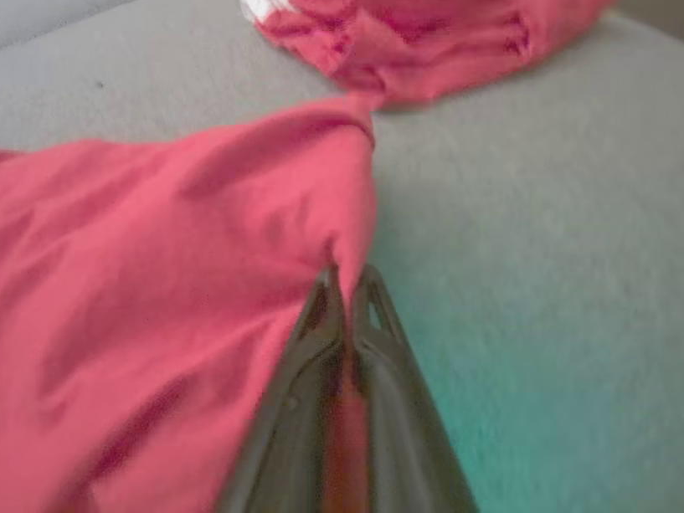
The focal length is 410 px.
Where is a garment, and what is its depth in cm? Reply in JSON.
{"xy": [422, 5], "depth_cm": 19.1}
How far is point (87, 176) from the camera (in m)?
0.161
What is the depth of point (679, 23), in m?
0.616
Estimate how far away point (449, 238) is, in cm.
14.7
